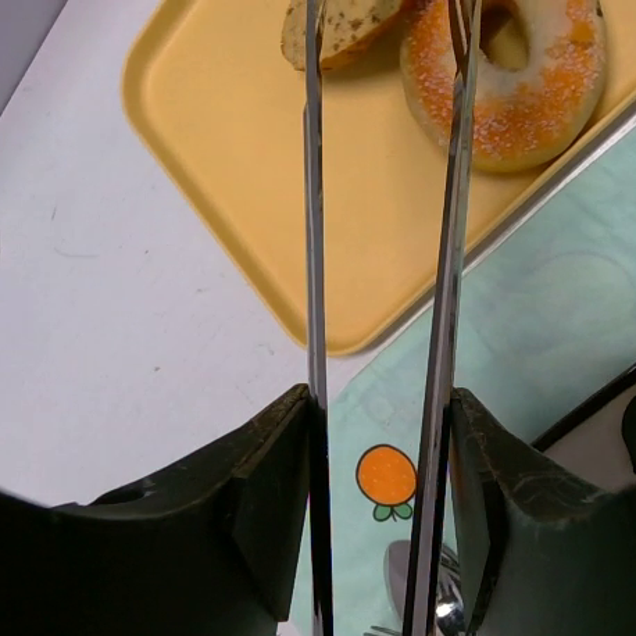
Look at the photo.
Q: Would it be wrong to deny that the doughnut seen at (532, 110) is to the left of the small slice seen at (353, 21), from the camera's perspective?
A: no
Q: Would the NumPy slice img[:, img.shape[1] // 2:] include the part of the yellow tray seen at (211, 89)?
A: no
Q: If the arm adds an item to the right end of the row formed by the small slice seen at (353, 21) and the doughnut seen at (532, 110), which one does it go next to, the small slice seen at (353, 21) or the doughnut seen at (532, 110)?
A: the doughnut
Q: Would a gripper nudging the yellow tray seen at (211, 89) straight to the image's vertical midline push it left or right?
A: right
